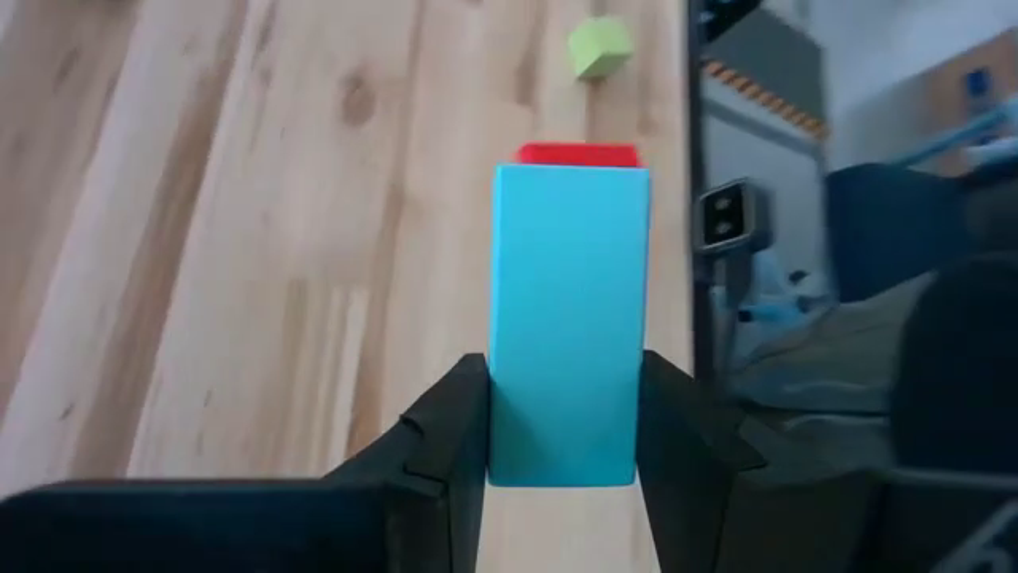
Operator: Please tell me the depth of the teal block seen at <570, 228> as seen from the camera.
Robot: 9.6 cm.
Operator: Roughly how long would you say the teal block seen at <570, 228> is?
Robot: 6.2 cm.
Operator: To pick up the teal block seen at <570, 228>, how wide is it across?
Robot: 2.9 cm.
Operator: camera to the yellow-green block seen at <598, 38> distance pls
Robot: 35.7 cm.
Operator: What's the straight distance from the teal block seen at <570, 228> over to the yellow-green block seen at <598, 38>?
Robot: 31.2 cm.
